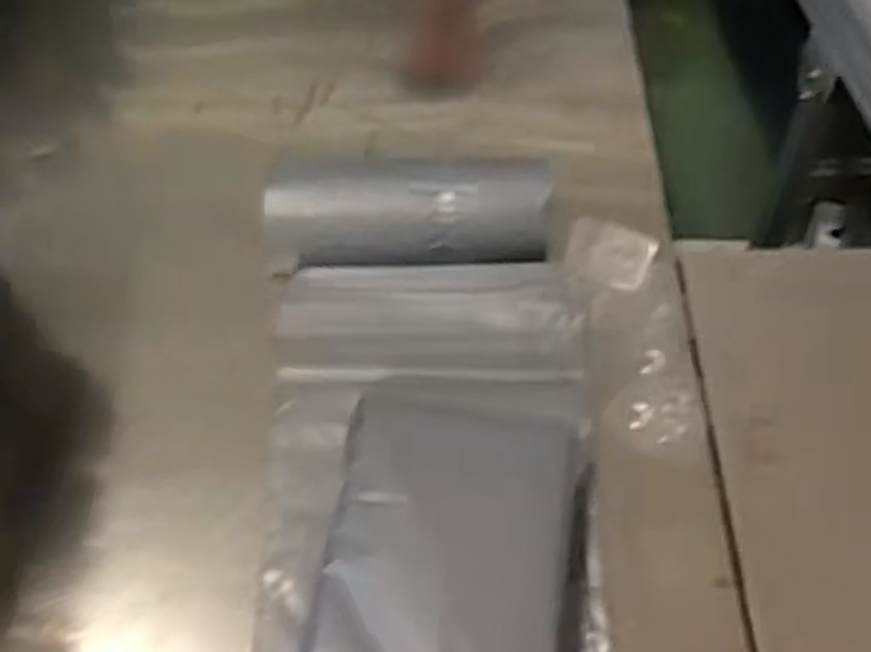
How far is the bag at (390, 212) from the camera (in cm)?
82.0
